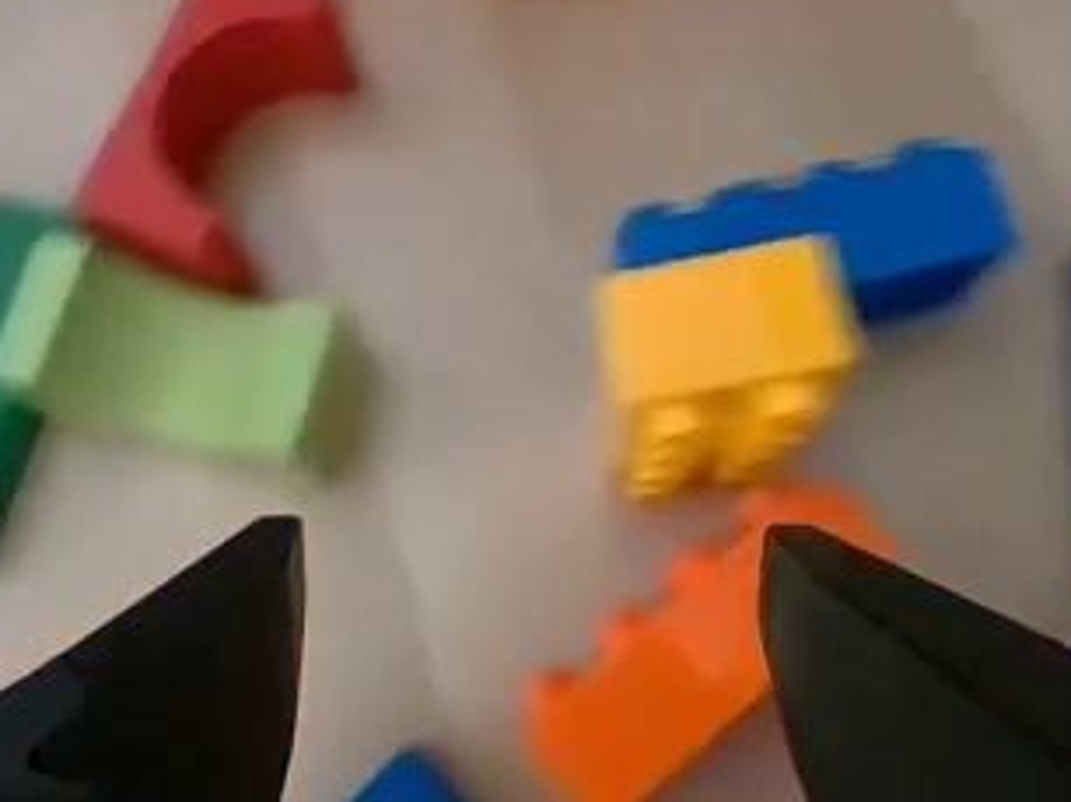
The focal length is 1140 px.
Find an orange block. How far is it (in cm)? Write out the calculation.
Pixel: (663, 691)
Edge pixels: (655, 591), (759, 710)
Apparent size = √((759 - 655)² + (710 - 591)²) = 158 px
True size ≈ 2.3 cm
Depth = focal length · true size / apparent size = 1140 · 2.3 / 158 = 16.6 cm
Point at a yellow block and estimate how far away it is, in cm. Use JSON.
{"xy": [726, 365], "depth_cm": 15.5}
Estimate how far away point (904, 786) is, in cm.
7.9
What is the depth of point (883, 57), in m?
0.233
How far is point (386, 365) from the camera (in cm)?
22.8
